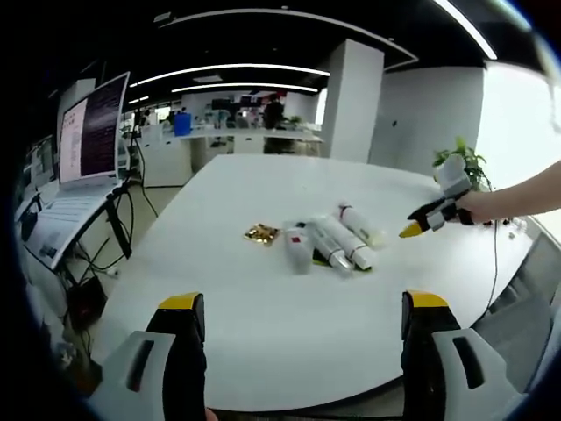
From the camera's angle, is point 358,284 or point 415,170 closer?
point 358,284

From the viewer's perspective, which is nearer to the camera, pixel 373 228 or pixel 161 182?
pixel 373 228

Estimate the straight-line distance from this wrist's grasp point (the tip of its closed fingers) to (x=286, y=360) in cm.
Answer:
13.3

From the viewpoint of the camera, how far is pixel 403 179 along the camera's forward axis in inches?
41.21

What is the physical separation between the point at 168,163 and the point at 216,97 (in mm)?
3917

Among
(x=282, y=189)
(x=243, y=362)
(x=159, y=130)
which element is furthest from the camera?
(x=159, y=130)

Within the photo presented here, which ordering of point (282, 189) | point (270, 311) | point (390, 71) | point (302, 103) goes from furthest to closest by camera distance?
point (302, 103), point (390, 71), point (282, 189), point (270, 311)

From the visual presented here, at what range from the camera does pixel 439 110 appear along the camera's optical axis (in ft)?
5.731

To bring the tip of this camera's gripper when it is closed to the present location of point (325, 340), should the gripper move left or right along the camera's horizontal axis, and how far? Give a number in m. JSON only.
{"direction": "right", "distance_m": 0.037}

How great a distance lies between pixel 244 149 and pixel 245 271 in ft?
7.320

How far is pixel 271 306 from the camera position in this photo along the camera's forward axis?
24.3 centimetres

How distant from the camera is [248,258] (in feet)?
1.065

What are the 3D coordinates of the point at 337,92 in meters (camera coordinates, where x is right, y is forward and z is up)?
(0.585, 2.303, 1.851)

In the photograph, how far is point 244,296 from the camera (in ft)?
0.826

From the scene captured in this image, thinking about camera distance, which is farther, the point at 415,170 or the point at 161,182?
the point at 415,170

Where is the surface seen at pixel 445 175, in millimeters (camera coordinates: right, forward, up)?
(273, 259, 74)

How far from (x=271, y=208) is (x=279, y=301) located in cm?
29.0

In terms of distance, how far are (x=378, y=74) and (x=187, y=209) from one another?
3.150 meters

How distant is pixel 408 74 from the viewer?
2.095 meters

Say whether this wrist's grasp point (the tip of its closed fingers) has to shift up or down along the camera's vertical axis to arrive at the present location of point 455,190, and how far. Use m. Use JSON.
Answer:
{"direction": "up", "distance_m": 0.097}

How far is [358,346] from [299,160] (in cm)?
100.1

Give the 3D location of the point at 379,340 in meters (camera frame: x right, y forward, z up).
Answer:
(0.112, 0.199, -0.175)

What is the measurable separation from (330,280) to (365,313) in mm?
85

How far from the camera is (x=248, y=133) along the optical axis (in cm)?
223.7

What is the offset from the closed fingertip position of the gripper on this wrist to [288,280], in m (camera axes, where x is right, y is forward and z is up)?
(-0.014, 0.167, -0.055)

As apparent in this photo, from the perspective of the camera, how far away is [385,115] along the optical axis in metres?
2.904

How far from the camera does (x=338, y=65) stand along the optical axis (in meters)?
2.122
